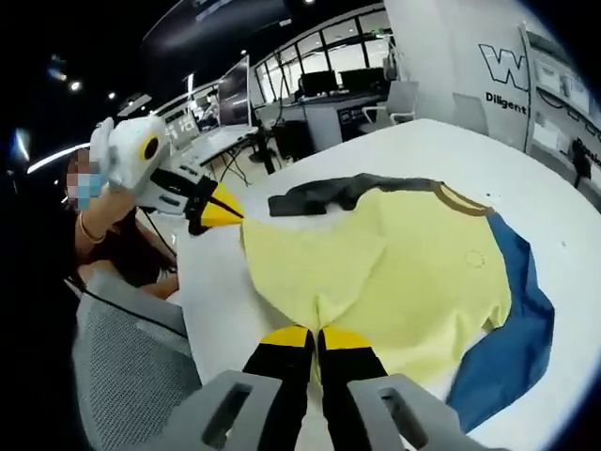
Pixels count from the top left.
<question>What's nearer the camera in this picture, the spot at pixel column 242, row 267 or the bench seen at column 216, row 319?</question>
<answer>the bench seen at column 216, row 319</answer>
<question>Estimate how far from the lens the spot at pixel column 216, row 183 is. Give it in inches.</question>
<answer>8.1 in</answer>
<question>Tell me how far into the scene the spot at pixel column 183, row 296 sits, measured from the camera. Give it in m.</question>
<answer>0.281 m</answer>
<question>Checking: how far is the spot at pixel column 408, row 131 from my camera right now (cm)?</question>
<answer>63.9 cm</answer>
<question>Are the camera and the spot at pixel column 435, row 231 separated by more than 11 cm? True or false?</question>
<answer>true</answer>
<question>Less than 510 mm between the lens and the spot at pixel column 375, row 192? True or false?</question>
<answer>true</answer>
